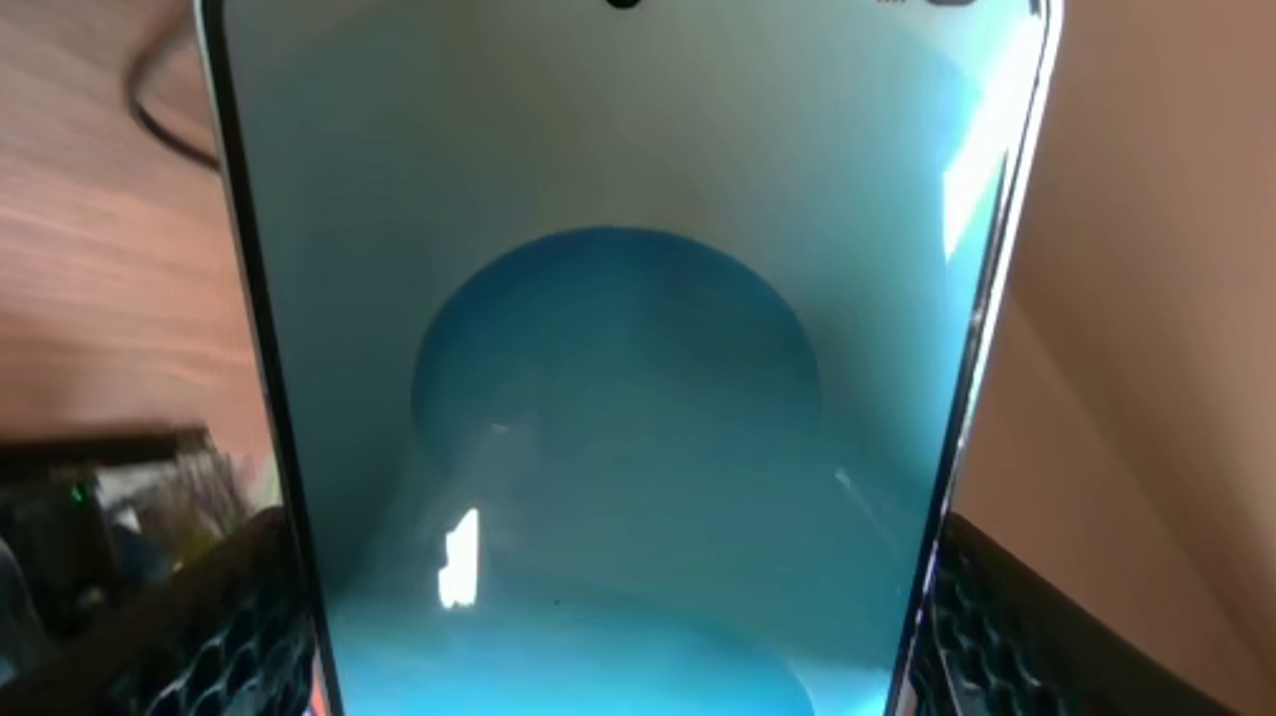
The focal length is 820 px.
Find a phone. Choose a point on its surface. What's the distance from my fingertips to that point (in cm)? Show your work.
Where the fingertips would meet: pixel (606, 553), depth: about 9.5 cm
Phone: pixel (626, 139), depth: about 7.1 cm
Ahead = object depth - fingertip depth = 7.1 - 9.5 = -2.4 cm
Right of the fingertips: about 0.2 cm
Down from the fingertips: about -4.4 cm
Straight-line distance = sqrt(ahead^2 + right^2 + down^2) = sqrt((-2.4)^2 + 0.2^2 + (-4.4)^2) = 5.0 cm
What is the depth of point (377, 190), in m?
0.07
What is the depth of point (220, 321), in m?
0.47
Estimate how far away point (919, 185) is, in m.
0.07
